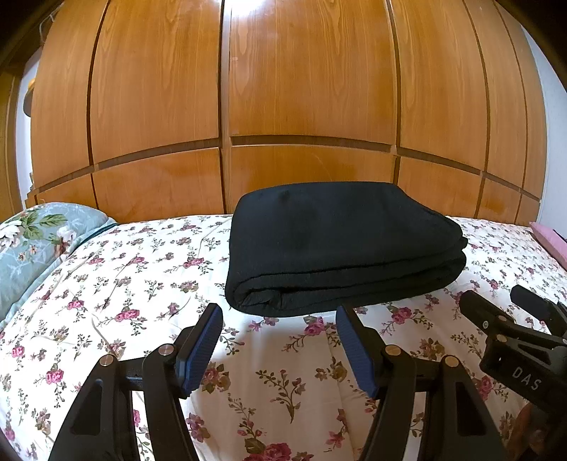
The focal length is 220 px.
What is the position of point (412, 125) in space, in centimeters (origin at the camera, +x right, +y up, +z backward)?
(31.9, 28.8, -38.5)

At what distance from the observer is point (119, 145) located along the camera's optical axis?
375mm

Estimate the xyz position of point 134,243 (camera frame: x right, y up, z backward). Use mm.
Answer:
(-251, 5, -320)

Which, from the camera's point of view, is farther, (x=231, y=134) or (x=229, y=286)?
(x=231, y=134)

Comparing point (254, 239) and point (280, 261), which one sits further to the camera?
point (254, 239)

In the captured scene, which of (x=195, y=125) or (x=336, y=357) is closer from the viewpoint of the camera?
(x=336, y=357)

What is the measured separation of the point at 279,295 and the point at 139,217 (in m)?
0.459

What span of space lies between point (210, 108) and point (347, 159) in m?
0.311

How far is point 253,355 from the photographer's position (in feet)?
0.515

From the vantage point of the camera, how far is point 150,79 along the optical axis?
311mm

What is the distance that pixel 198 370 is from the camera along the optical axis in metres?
0.068

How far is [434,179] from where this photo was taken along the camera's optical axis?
44.6 cm

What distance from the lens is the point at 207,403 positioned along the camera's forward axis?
11.6cm

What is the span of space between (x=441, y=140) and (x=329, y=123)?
1.037 ft

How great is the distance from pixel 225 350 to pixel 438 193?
614 millimetres

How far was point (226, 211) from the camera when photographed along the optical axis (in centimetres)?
48.0

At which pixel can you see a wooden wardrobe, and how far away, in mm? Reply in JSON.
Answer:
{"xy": [304, 106], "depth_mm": 375}

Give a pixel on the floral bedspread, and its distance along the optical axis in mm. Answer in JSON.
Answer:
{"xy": [141, 277], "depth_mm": 242}

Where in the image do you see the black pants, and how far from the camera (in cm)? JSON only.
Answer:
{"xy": [340, 248], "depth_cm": 20.1}

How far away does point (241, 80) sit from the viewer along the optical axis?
1.121 ft

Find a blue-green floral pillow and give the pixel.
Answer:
(32,241)
